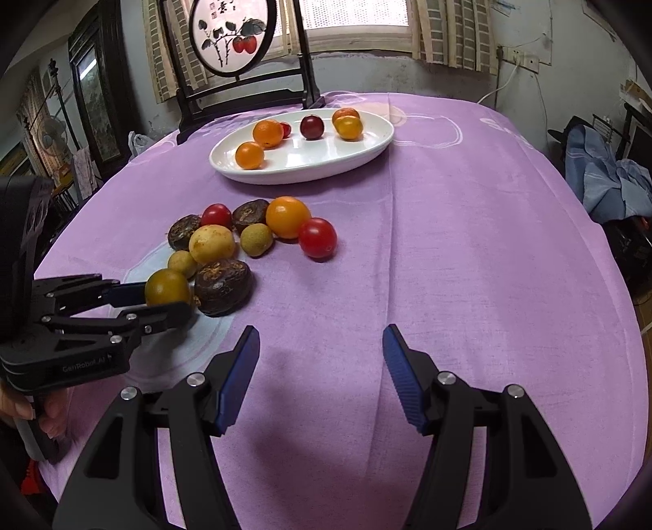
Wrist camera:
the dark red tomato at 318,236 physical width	0.03m
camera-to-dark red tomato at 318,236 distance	0.18m
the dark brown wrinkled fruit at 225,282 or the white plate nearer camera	The dark brown wrinkled fruit
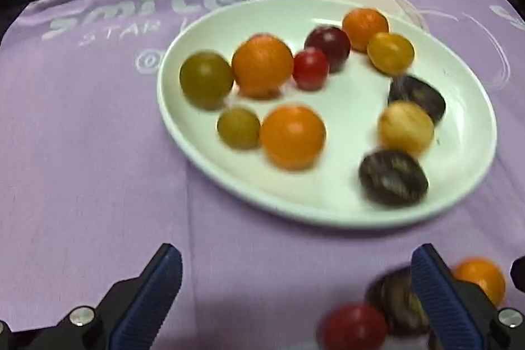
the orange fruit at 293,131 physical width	0.04m
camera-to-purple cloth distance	0.19m
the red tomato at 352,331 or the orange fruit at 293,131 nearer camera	The red tomato
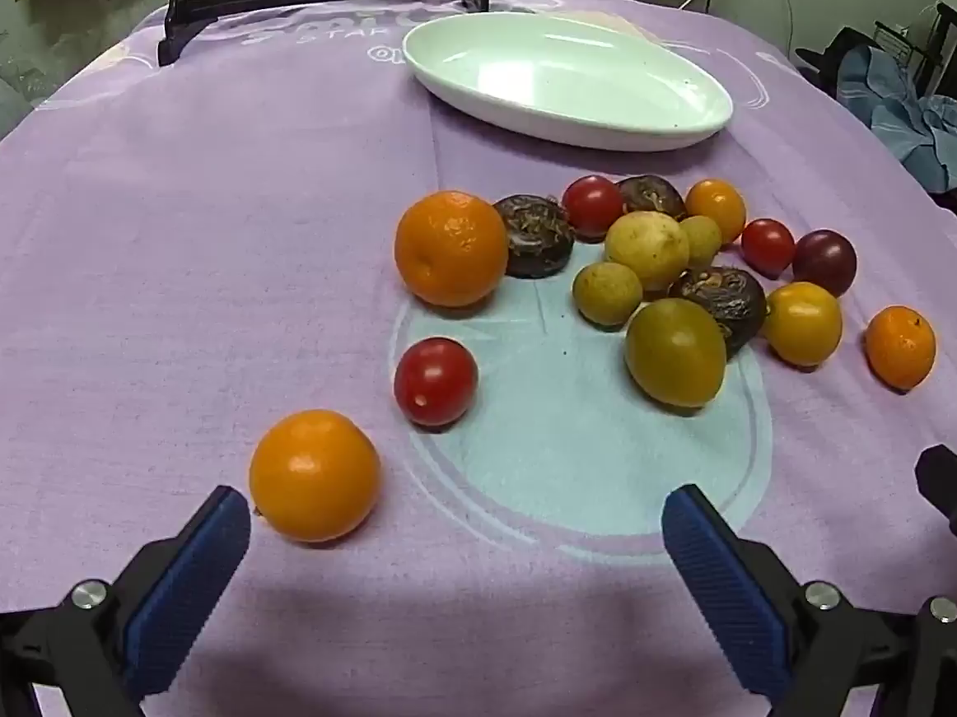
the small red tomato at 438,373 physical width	0.03m
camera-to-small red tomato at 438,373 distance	0.16m
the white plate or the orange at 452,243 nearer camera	The orange
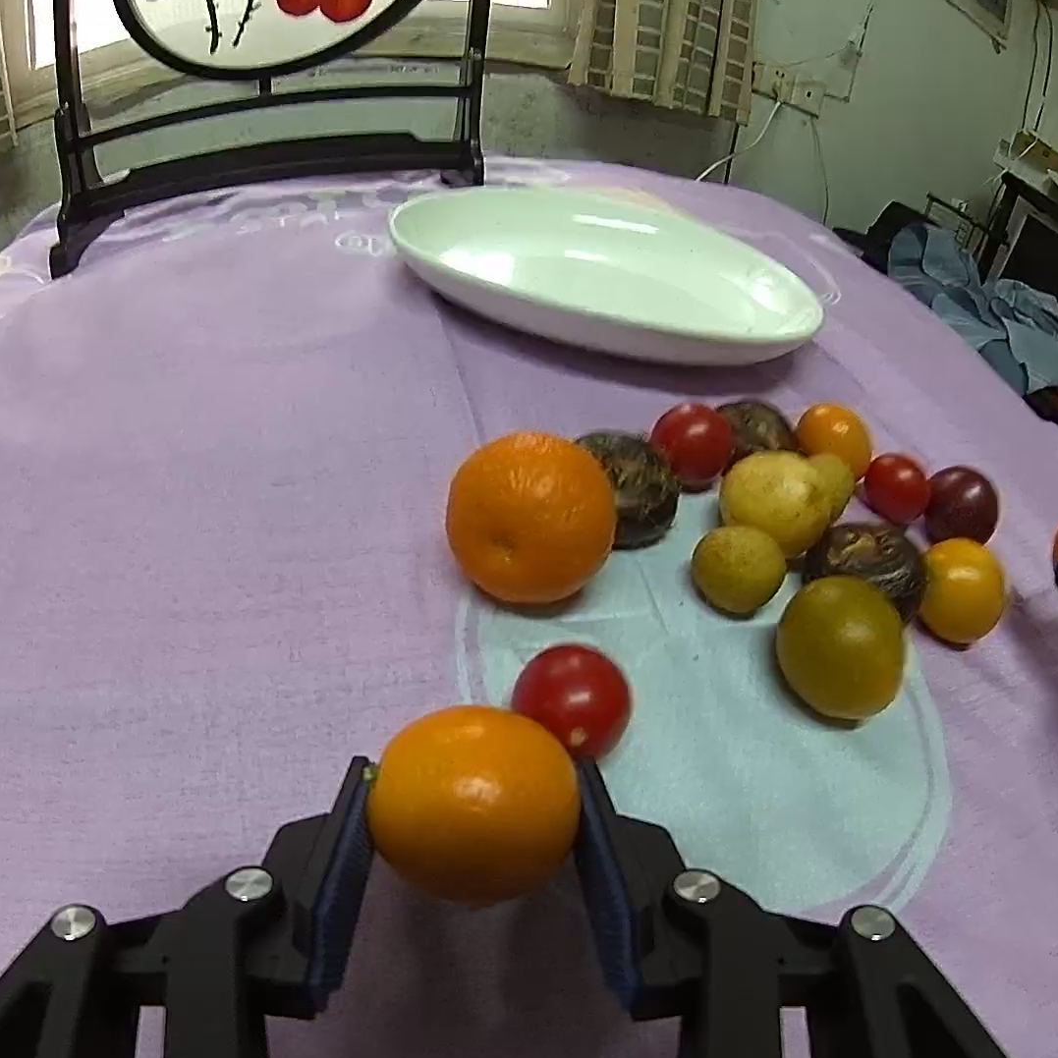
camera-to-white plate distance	0.32m
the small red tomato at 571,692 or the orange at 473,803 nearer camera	The orange
